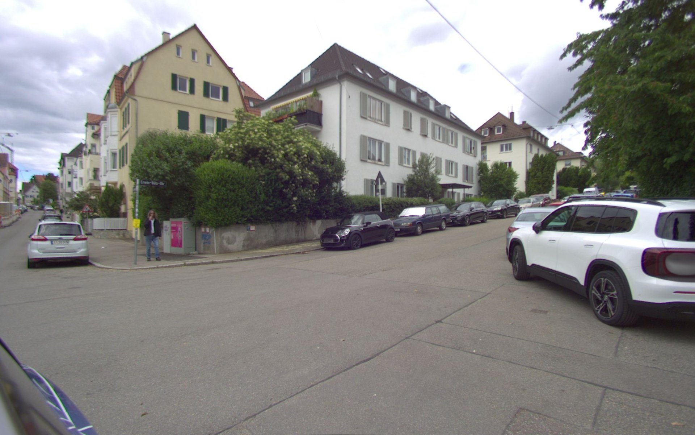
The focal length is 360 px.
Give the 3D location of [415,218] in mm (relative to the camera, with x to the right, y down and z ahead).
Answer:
(3721, 81, 18262)

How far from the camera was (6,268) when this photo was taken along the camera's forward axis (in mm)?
12441

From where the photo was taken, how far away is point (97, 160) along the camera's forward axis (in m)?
46.7

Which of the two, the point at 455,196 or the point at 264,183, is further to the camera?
the point at 455,196

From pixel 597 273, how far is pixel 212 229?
12660 mm

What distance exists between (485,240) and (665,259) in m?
9.85

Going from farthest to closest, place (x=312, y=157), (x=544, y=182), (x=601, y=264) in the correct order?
(x=544, y=182) → (x=312, y=157) → (x=601, y=264)

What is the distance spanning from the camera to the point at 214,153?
15.5m

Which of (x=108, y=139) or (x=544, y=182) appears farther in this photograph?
(x=544, y=182)

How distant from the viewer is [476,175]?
40.0 metres

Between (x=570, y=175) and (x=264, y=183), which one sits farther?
(x=570, y=175)

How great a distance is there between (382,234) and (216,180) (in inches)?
285

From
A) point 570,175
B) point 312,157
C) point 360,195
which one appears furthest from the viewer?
point 570,175

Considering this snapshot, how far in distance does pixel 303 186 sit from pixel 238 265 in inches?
267

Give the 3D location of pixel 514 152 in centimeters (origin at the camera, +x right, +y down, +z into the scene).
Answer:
(2603, -940, 5454)

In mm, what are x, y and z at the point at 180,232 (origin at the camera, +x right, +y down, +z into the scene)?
(-6683, 669, 14946)

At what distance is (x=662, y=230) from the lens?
13.8ft

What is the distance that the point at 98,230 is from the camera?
97.8ft

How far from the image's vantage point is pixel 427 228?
66.9 feet

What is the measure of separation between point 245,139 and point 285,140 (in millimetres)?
1924

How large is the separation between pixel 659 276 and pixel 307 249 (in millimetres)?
11719

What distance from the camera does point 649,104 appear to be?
819 centimetres

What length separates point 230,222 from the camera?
14468mm
